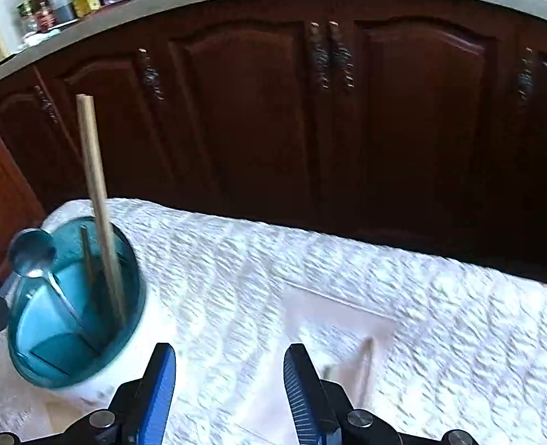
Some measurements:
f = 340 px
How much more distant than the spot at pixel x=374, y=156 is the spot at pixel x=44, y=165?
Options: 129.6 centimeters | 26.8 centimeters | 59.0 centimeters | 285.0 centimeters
26.8 centimeters
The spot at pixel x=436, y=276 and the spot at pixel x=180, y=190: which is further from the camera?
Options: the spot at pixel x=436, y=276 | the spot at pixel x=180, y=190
the spot at pixel x=180, y=190
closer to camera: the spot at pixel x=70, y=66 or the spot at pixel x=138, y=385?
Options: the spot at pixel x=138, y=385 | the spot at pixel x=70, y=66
the spot at pixel x=138, y=385
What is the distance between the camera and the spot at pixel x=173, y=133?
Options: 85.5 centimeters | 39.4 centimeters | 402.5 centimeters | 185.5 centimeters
85.5 centimeters
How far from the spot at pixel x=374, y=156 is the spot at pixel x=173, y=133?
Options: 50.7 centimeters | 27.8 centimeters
50.7 centimeters
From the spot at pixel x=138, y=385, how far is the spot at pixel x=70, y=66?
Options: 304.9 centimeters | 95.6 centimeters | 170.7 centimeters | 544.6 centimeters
95.6 centimeters
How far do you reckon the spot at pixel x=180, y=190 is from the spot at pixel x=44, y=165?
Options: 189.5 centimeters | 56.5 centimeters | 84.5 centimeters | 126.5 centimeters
56.5 centimeters
